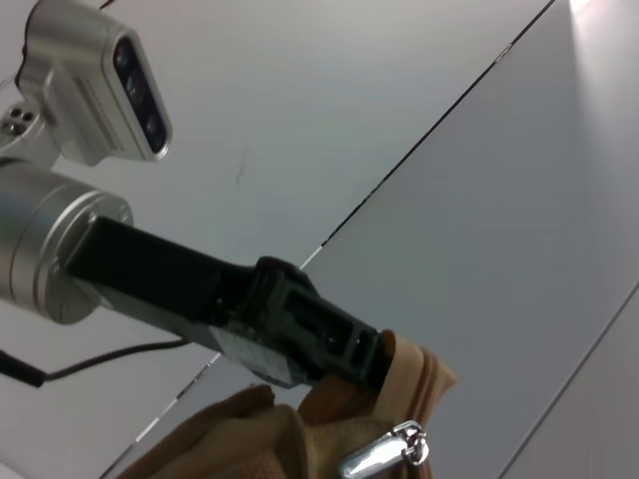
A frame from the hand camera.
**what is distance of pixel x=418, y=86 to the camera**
Close to 34.1 inches.

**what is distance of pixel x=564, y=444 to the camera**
Close to 19.8 inches.

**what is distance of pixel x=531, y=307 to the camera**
Close to 24.2 inches.

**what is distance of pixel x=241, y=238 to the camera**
Close to 31.0 inches.

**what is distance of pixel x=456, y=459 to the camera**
Close to 21.4 inches.

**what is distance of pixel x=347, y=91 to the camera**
Close to 32.0 inches.

